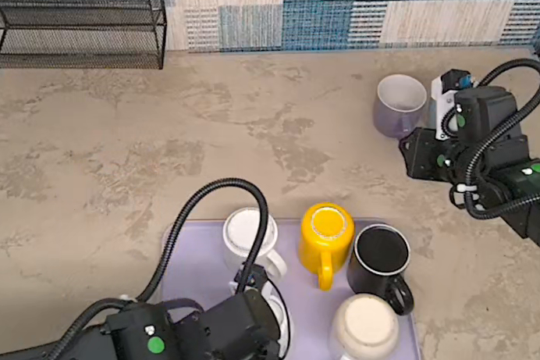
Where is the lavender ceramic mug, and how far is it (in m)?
(400, 100), 1.106 m
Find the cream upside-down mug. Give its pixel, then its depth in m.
(366, 326), 0.788 m
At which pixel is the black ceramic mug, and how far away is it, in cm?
(381, 252), 84.8 cm
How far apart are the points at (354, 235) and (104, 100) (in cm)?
56.6
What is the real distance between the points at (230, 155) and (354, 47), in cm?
39.4
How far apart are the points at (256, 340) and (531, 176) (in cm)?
32.3
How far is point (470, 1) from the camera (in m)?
1.190
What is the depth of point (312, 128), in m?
1.115
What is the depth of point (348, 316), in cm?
79.1
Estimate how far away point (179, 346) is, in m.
0.575
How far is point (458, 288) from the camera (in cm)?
91.1
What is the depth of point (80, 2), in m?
1.166
